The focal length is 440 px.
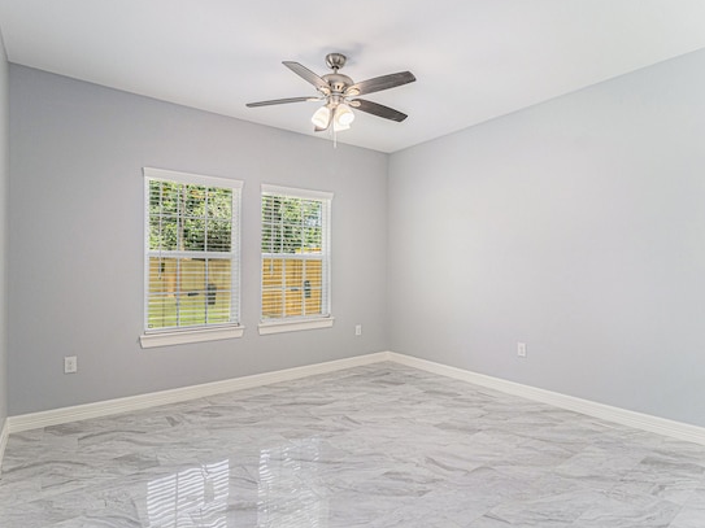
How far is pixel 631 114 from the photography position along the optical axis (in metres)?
3.49

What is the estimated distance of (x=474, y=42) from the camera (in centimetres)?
300

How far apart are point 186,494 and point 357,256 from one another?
3.51 metres

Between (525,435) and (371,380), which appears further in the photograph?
(371,380)

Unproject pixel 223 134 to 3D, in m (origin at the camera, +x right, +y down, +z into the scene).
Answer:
(-1.27, -1.28, 4.31)

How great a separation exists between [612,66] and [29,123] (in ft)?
14.6

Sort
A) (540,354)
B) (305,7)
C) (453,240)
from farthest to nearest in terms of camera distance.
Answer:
(453,240)
(540,354)
(305,7)

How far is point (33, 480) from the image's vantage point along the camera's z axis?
2.48 m

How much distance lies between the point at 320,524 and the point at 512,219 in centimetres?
330

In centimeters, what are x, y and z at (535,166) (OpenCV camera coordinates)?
(171, -91, 415)

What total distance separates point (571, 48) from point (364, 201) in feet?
9.38

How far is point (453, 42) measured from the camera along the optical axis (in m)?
3.00

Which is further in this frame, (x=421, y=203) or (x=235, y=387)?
(x=421, y=203)

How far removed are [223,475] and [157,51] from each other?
288cm

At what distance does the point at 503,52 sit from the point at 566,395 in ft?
9.43

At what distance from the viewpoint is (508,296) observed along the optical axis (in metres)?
4.37

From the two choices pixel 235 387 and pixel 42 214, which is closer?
pixel 42 214

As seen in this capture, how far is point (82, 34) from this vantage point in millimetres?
2863

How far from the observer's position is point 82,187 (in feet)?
11.6

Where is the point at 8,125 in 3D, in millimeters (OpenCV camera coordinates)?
(-2533, -1021, 3176)

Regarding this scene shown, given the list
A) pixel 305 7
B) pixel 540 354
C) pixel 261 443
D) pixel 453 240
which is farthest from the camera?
pixel 453 240

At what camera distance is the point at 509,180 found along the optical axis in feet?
14.3

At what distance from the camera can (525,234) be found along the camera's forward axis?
423cm
